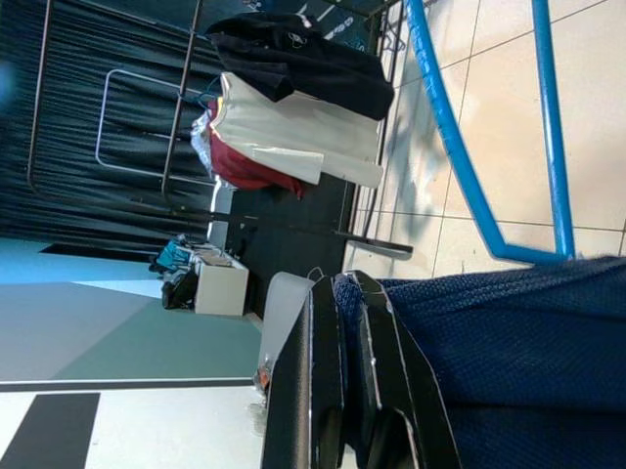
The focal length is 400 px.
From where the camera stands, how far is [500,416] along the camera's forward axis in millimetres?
97

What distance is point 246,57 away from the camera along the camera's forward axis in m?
1.19

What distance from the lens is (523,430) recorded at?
0.10 m

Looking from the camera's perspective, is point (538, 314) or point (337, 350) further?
point (538, 314)

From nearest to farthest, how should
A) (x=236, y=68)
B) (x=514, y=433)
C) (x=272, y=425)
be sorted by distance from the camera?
(x=272, y=425)
(x=514, y=433)
(x=236, y=68)

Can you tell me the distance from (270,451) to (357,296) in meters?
0.04

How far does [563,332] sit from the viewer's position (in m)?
0.11

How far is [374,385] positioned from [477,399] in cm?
4.1

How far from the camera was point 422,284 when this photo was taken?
105 millimetres

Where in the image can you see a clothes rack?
(282, 225)

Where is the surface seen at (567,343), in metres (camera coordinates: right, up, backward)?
(0.069, -0.030, -0.108)

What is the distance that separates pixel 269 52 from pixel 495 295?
4.037 feet

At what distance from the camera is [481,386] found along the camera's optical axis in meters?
0.10

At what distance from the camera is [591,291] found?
115 millimetres

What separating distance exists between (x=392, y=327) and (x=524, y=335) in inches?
1.88

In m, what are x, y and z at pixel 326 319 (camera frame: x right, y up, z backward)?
(0.002, -0.019, -0.085)

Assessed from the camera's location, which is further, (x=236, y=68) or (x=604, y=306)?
(x=236, y=68)

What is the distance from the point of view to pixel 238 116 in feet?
4.20
